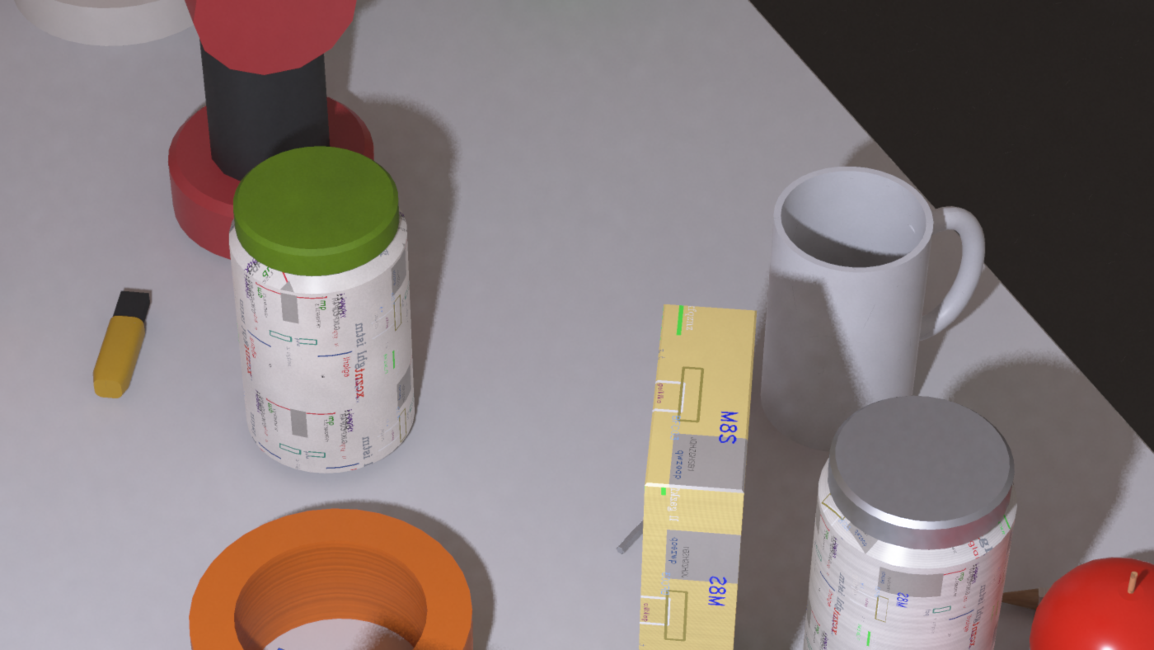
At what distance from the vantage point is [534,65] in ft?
4.876

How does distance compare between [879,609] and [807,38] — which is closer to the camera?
[879,609]

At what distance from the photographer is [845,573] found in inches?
43.18

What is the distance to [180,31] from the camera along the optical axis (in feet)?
4.933

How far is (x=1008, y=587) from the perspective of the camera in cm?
123.7

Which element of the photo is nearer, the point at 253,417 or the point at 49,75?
the point at 253,417

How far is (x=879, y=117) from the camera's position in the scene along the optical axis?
2931 millimetres

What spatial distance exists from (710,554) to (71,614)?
0.310m

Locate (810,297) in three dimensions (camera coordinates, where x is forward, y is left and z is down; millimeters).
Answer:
(1236, -98, -12)

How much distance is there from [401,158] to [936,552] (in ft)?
1.470

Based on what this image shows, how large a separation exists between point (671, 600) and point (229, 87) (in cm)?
38.1

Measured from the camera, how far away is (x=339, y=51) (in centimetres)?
149.3

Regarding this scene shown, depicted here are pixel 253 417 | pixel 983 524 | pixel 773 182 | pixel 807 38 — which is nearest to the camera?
pixel 983 524

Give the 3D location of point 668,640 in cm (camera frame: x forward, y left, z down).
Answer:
(108.8, -3.4, 11.6)

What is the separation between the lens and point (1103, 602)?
1.148m

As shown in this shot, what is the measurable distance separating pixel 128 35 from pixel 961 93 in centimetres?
159.3

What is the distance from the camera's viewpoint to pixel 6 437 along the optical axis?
1295mm

